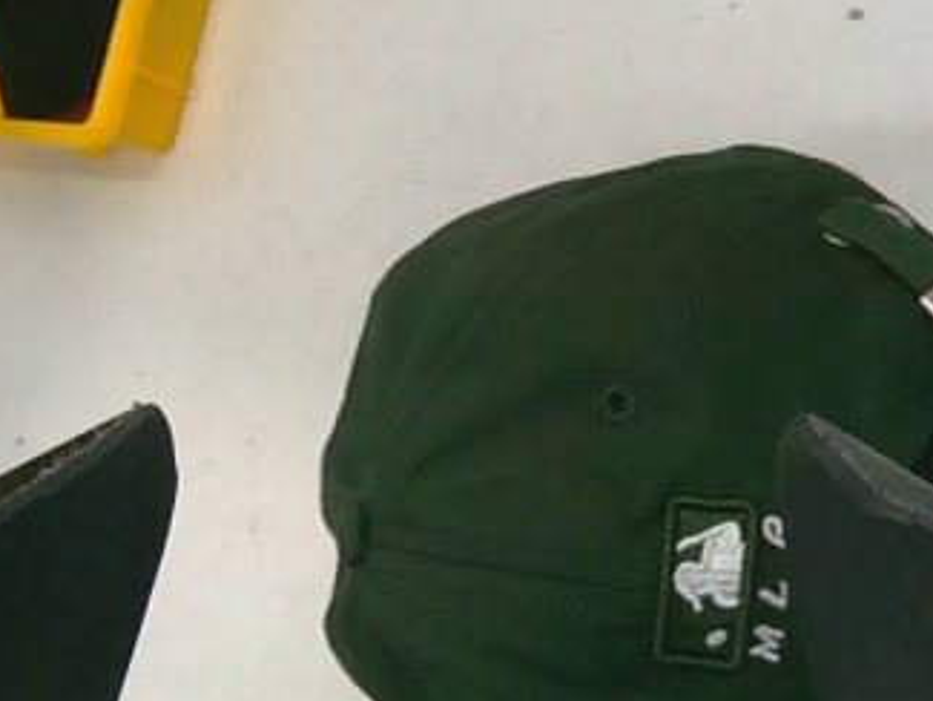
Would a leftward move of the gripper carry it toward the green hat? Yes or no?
No
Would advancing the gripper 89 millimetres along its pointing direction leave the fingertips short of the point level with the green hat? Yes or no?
No
